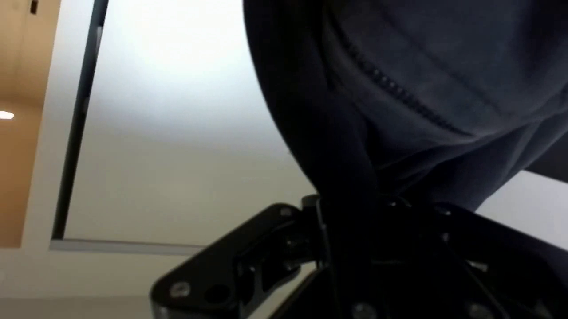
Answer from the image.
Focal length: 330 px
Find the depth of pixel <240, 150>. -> 1344 millimeters.
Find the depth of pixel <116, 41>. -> 1108 millimeters.
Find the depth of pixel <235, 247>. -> 100 millimeters.
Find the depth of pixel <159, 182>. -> 1303 millimeters.
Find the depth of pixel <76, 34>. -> 1068 millimeters.
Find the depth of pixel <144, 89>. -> 1177 millimeters.
